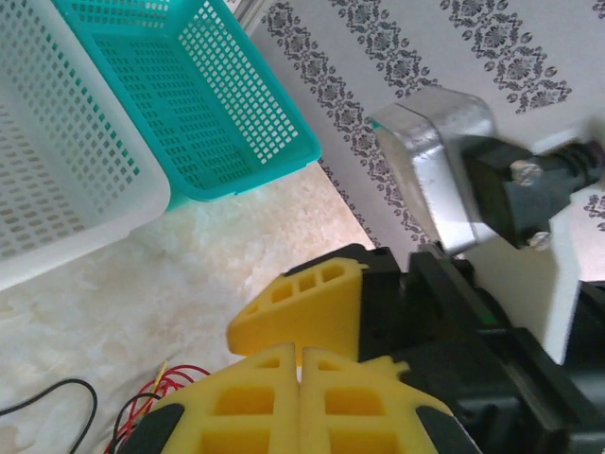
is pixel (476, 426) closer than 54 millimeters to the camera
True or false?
False

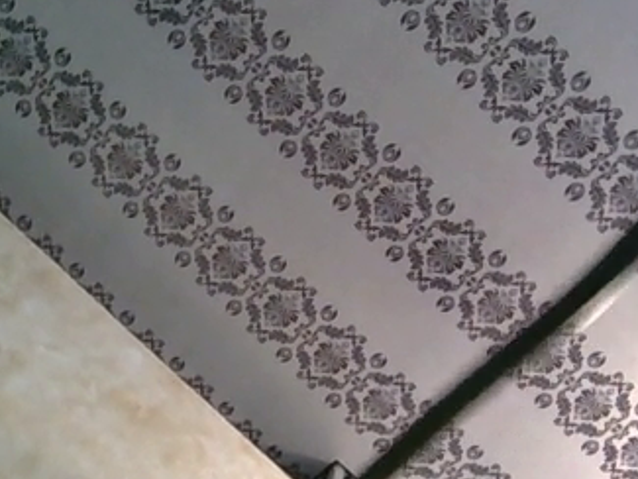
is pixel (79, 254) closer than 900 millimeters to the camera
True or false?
True

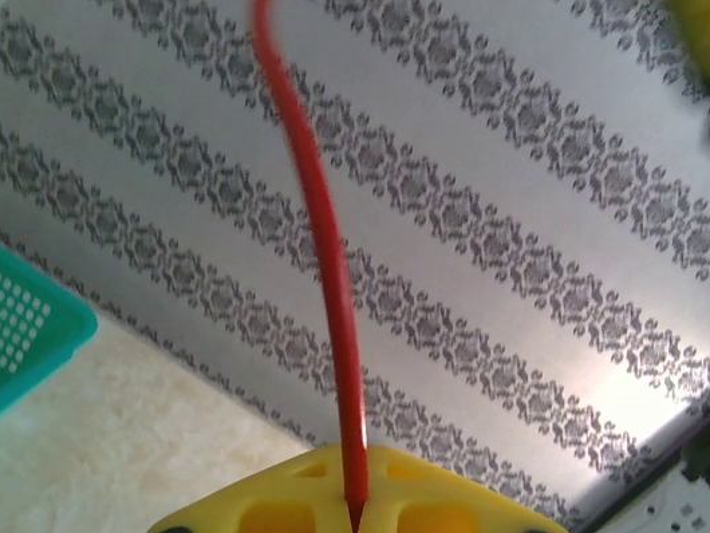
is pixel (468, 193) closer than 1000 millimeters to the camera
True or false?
True

